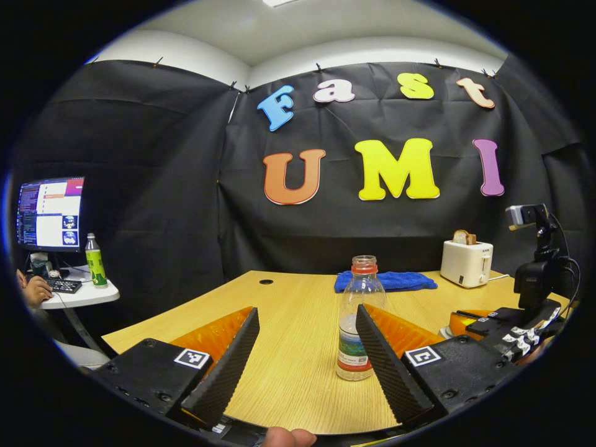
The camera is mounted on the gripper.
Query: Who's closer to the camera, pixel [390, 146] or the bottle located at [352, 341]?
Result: The bottle located at [352, 341].
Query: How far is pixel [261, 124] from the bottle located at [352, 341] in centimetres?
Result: 107.8 centimetres.
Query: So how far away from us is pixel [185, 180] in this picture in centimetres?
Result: 78.5 centimetres.
